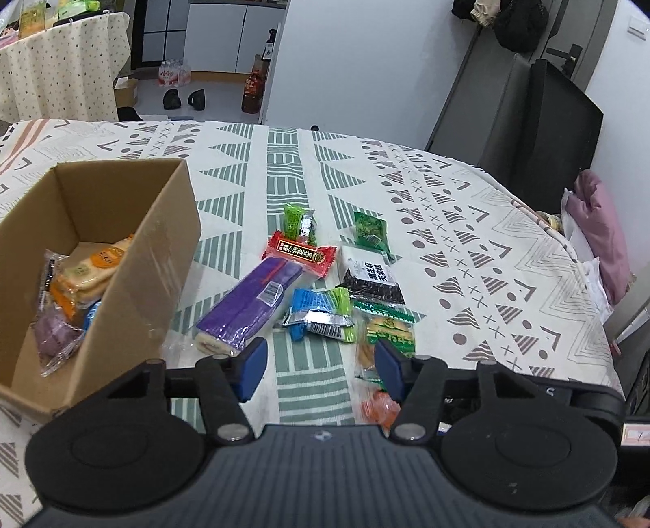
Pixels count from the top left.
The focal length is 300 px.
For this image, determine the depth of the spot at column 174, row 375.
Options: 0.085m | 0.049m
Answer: 0.085m
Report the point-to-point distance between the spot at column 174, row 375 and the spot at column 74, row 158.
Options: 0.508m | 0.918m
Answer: 0.508m
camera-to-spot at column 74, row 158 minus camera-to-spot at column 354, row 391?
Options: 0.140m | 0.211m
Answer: 0.140m
